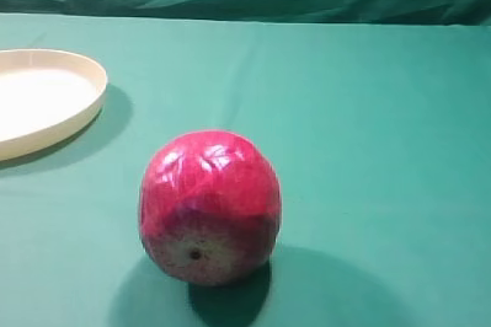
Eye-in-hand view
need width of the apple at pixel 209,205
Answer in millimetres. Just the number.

73

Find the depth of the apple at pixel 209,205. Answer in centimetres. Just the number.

28.8

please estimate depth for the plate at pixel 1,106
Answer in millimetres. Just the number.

517

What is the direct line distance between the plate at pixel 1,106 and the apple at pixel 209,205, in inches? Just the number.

12.8

